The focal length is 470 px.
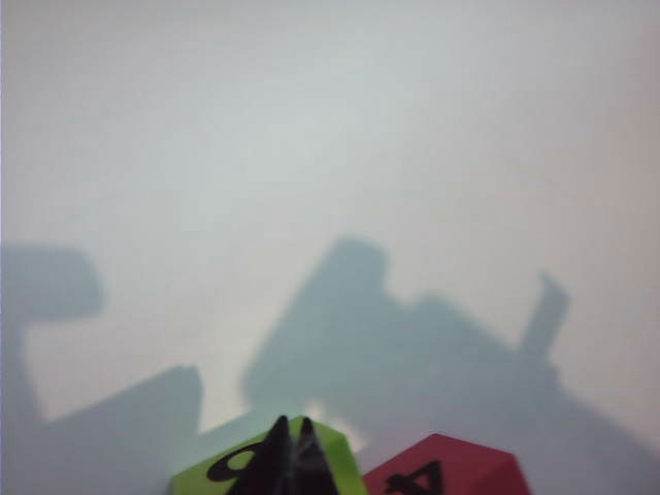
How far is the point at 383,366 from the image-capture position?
20.2 cm

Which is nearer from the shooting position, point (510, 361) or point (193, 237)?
point (193, 237)

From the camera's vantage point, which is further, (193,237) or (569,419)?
(569,419)

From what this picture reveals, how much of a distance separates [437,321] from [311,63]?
13.8cm

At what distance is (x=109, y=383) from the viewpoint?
0.17 meters

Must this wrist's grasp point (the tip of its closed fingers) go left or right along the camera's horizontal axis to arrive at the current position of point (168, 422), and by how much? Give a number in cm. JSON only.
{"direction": "left", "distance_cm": 5.2}

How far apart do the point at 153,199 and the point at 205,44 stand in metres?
0.08

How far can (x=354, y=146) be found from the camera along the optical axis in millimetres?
225

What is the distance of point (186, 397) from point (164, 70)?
0.448ft

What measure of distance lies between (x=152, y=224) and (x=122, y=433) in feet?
0.25

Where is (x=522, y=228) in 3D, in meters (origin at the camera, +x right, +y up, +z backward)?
(0.096, 0.011, -0.247)

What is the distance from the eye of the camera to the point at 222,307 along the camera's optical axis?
0.610 feet

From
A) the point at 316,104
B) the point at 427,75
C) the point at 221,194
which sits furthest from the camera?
the point at 427,75

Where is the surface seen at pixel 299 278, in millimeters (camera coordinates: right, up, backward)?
(-17, -13, -199)

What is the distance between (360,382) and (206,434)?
6.4 centimetres

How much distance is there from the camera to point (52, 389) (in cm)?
16.0

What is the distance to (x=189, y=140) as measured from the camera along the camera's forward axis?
199 millimetres

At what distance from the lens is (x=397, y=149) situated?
0.765 feet

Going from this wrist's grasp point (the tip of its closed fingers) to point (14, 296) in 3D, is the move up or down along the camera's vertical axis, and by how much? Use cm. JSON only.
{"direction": "up", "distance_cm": 2.1}

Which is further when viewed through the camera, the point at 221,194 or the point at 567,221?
the point at 567,221

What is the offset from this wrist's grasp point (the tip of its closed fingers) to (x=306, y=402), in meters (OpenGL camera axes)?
(-0.004, -0.024, -0.093)

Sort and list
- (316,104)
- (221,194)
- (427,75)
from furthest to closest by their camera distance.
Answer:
(427,75) → (316,104) → (221,194)

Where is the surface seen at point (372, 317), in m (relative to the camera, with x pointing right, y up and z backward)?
(0.015, -0.030, -0.206)

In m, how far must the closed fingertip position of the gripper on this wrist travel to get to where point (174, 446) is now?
0.09

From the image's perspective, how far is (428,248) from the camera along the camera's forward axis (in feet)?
0.74

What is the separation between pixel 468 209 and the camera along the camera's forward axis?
0.782 feet

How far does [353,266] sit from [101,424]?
113 millimetres
